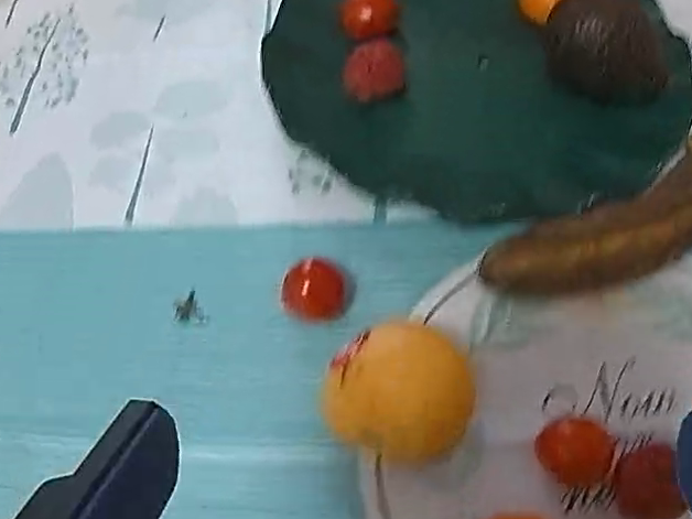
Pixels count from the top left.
The rough fruit near (397, 392) is roughly 0.05 m across.
The tomato near (574, 446) is at a depth of 0.23 m.
